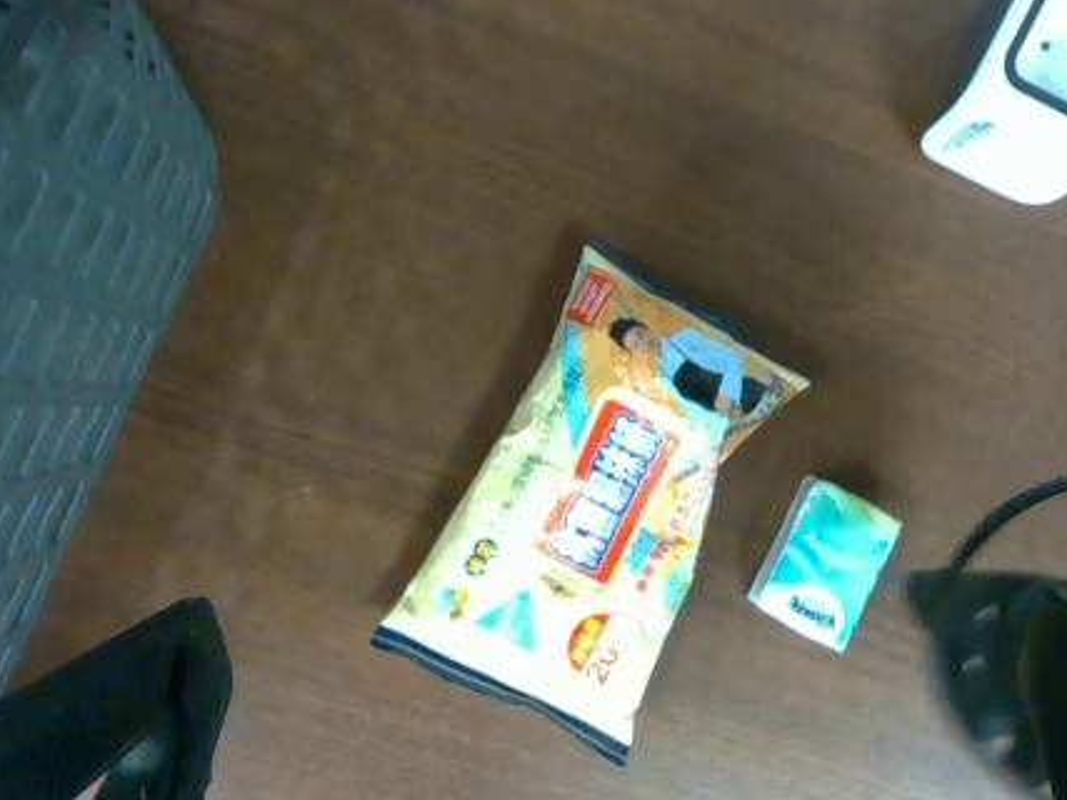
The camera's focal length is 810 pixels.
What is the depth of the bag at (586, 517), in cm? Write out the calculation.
True size ≈ 21.2 cm
Endpoints: (500, 697), (687, 310)
Apparent size = sqrt((687 - 500)^2 + (697 - 310)^2) = 430 px
Depth = focal length * true size / apparent size = 810 * 21.2 / 430 = 39.9 cm
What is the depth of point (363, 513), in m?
0.414
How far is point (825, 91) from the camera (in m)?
0.481
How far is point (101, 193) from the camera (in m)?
0.278
